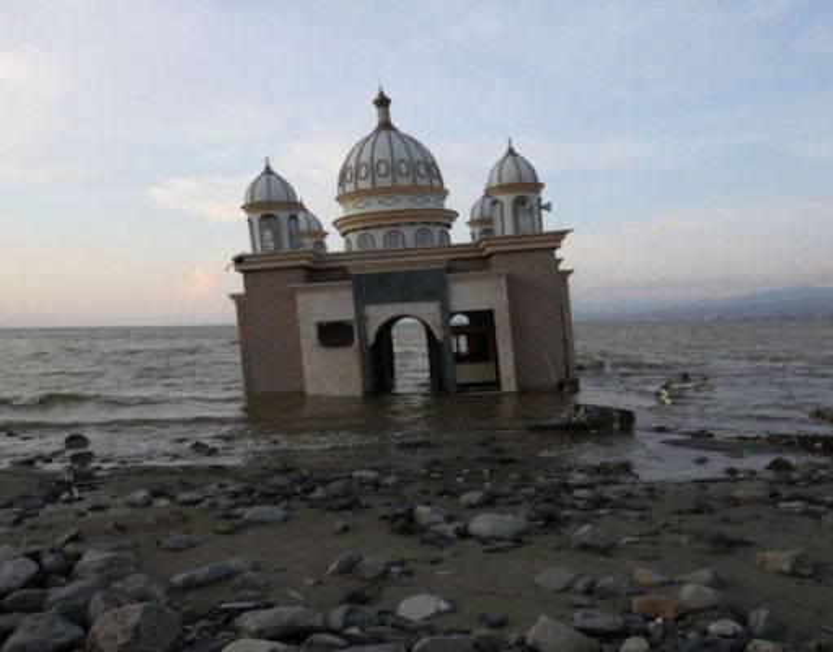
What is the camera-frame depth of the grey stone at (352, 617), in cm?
466.4
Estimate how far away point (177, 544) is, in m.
6.762
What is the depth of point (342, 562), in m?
5.789
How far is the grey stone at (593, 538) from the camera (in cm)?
618.0
